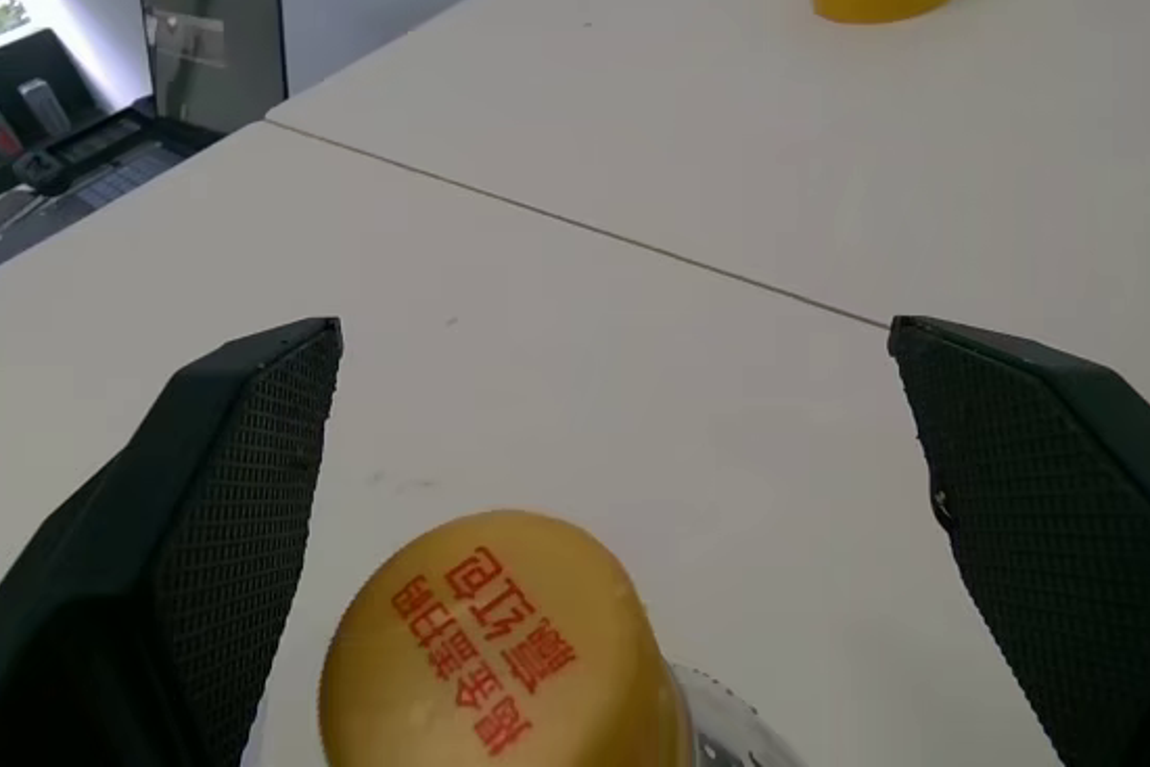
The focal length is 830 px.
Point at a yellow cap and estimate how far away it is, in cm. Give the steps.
Pixel: (500, 640)
Opposite edges: (333, 638), (653, 638)
Span in pixels = 653 - 333 = 320 px
Physical span: about 3.0 cm
Depth = focal length * physical span / span in pixels = 830 * 3.0 / 320 = 7.8 cm
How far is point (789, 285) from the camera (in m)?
0.325
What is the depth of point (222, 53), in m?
0.870
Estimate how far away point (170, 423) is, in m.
0.070
